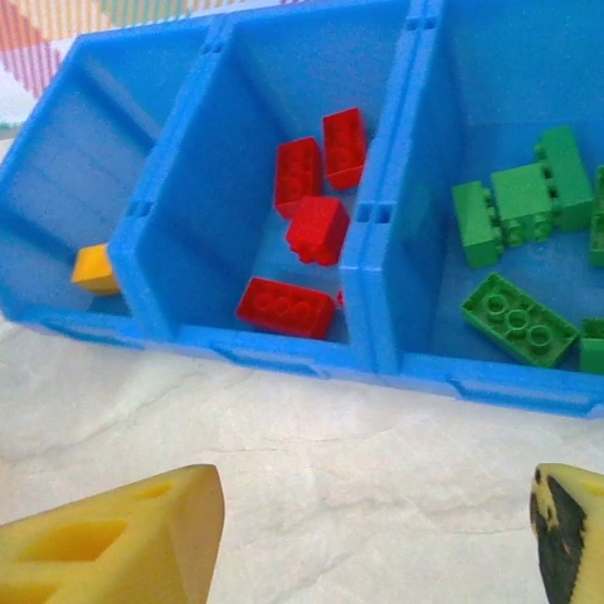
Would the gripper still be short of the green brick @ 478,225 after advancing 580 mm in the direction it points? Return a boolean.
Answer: False
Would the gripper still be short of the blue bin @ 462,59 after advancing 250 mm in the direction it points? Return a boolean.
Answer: True
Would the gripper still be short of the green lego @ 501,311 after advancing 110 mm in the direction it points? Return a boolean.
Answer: True
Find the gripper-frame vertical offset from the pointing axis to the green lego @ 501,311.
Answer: In gripper coordinates, the vertical correction needed to align with the green lego @ 501,311 is 6.3 cm down.
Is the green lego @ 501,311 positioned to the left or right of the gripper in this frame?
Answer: Should be right.
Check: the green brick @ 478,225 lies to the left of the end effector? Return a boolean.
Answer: False
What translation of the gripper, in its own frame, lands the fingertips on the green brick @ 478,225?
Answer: It's 6.8 cm to the right, 2.2 cm down and 23.7 cm forward.
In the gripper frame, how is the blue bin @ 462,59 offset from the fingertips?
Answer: The fingertips will meet the blue bin @ 462,59 after a gripper-frame move of 6.3 cm to the right, 7.4 cm up and 31.5 cm forward.
